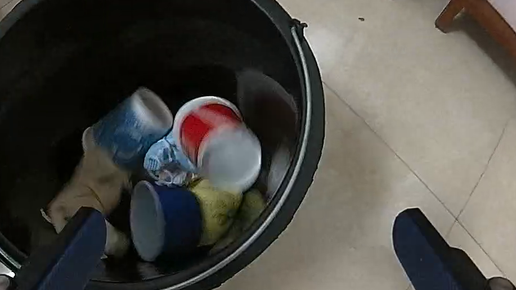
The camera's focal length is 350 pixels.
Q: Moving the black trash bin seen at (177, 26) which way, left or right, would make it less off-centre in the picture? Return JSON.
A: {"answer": "right"}
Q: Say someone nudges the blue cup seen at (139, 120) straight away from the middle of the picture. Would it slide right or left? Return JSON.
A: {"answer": "left"}
